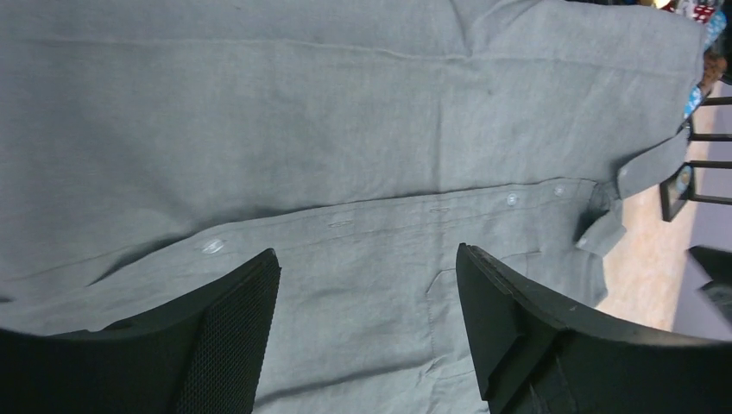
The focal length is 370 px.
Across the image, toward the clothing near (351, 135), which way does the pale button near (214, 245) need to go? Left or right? Right.
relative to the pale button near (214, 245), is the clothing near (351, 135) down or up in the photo Up.
